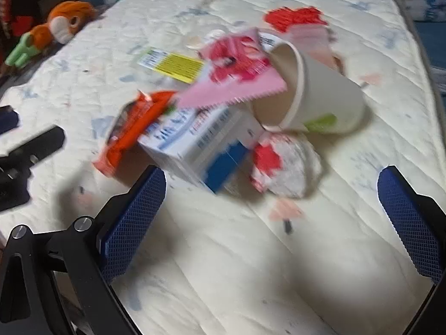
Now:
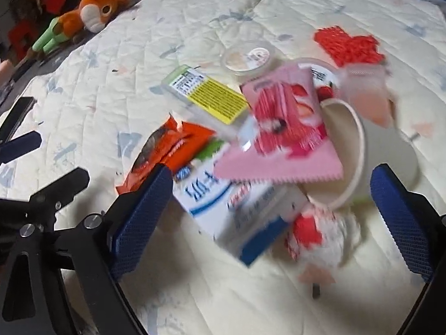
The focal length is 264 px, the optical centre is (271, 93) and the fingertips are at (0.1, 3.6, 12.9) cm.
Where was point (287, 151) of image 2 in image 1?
[237, 77]
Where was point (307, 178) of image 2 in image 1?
[256, 95]
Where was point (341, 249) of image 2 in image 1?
[302, 174]
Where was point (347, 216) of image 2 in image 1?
[303, 143]
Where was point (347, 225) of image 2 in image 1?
[305, 151]
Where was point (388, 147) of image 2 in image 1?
[330, 79]
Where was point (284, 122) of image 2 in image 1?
[234, 59]
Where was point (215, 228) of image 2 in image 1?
[180, 148]
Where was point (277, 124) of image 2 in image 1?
[228, 61]
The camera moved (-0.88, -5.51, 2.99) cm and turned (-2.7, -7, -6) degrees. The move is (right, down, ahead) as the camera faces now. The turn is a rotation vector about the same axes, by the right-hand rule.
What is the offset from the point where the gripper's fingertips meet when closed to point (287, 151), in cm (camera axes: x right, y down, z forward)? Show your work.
Same point in image 1: (237, 77)
Lens distortion: small
With the camera's turn undone = (237, 77) rotated by (2.7, 7, 6) degrees = (272, 63)
Disparity in y = 63 − 151 = -88 px
Pixels from centre = 63 − 93 = -30 px
Depth = (focal length × move down − pixels from centre × move ahead) / disparity = (264 × (-5.51) − (-30) × 2.99) / (-88) = (-1454.64 − (-89.7)) / (-88) = -1364.94 / (-88) = 15.5 cm
Right of the camera = (x − centre x) × depth / focal length = (287 − 271) × 15.5 / 264 = 0.9 cm
Down from the camera = (y − centre y) × depth / focal length = (151 − 93) × 15.5 / 264 = 3.4 cm
From the fingertips = (right, down, depth) − fingertips = (0.9, 3.4, 15.5) − (0.1, 3.6, 12.9) = (0.8, -0.2, 2.6) cm
Is that point where the fingertips would close? no
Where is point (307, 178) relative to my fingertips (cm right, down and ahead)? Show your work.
Same point in image 1: (256, 95)
Lens distortion: small
With the camera's turn undone = (256, 95) rotated by (2.7, 7, 6) degrees = (289, 83)
Disparity in y = 83 − 178 = -95 px
Pixels from centre = 83 − 93 = -10 px
Depth = (focal length × move down − pixels from centre × move ahead) / disparity = (264 × (-5.51) − (-10) × 2.99) / (-95) = (-1454.64 − (-29.9)) / (-95) = -1424.74 / (-95) = 15.0 cm
Right of the camera ≈ 2.1 cm
Down from the camera ≈ 5.0 cm
From the fingertips = (right, down, depth) − fingertips = (2.1, 5.0, 15.0) − (0.1, 3.6, 12.9) = (2.0, 1.4, 2.1) cm
Is that point where the fingertips would close? no
